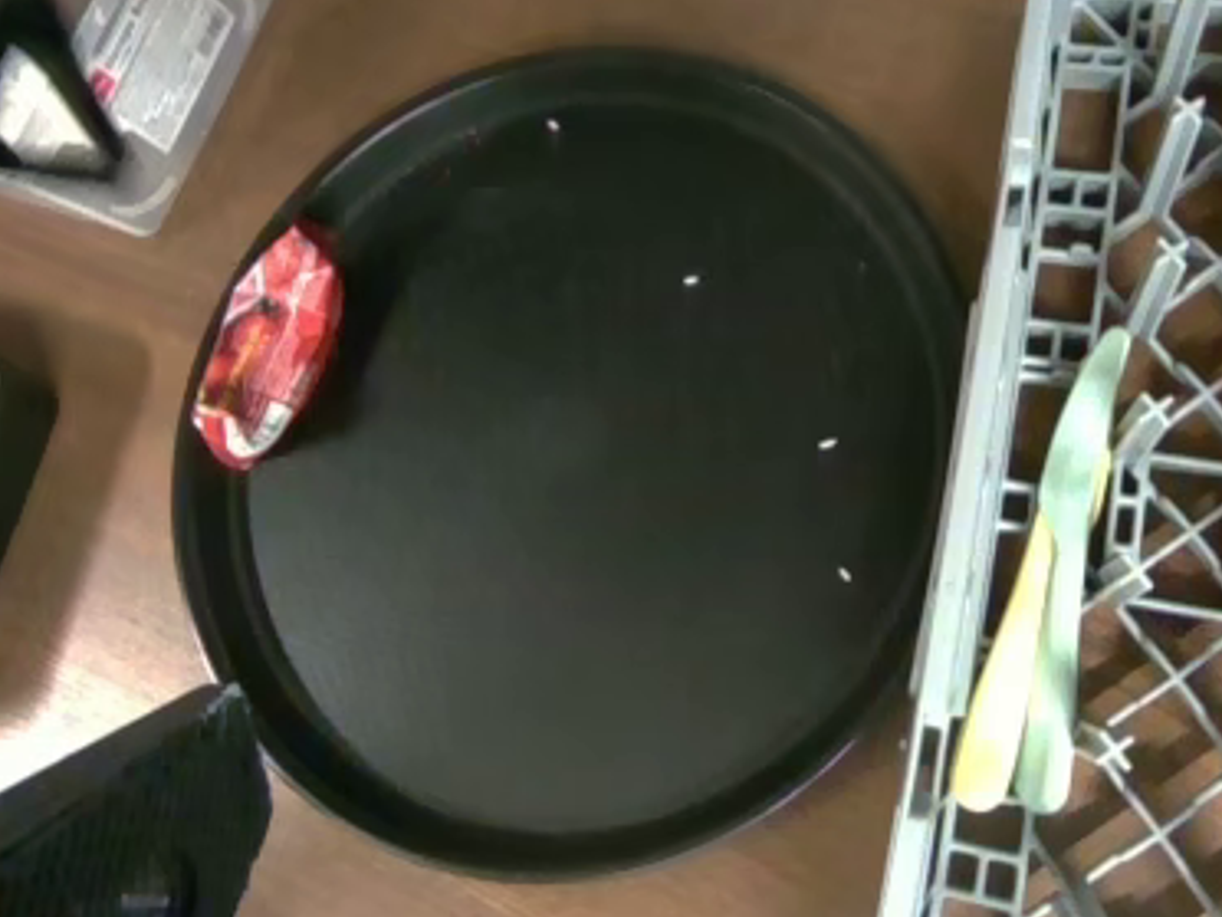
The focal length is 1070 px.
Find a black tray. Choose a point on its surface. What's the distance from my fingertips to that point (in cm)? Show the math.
Where the fingertips would meet: pixel (754, 745), depth ≈ 9.5 cm
Black tray: pixel (556, 573), depth ≈ 45.7 cm
Ahead = object depth - fingertip depth = 45.7 - 9.5 = 36.2 cm
Right of the fingertips ≈ -8.5 cm
Down from the fingertips ≈ 5.9 cm
Distance = √(ahead² + right² + down²) = √(36.2² + (-8.5)² + 5.9²) = 37.6 cm
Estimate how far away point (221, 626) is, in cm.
46.6
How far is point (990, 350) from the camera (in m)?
0.351
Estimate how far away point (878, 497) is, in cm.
43.9
